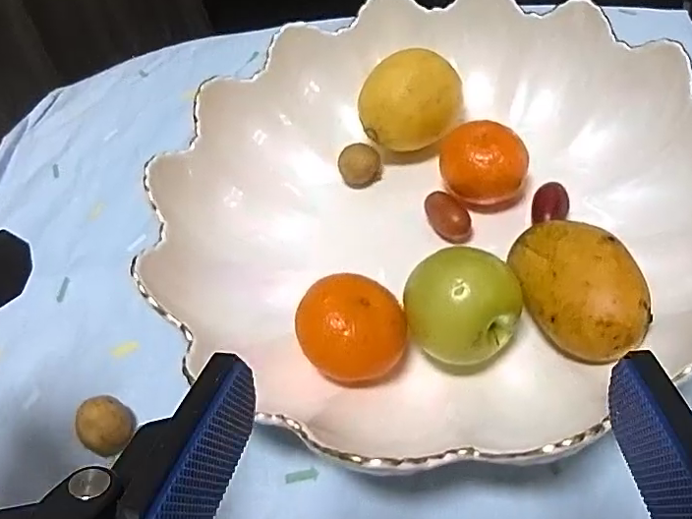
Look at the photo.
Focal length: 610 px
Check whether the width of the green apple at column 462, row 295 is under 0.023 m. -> no
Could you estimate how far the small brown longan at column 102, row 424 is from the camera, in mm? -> It's 227 mm away.
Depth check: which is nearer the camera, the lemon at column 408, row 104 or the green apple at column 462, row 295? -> The green apple is in front.
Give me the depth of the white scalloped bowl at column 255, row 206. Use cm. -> Around 31 cm.
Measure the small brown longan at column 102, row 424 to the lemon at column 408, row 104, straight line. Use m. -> It's about 0.22 m.
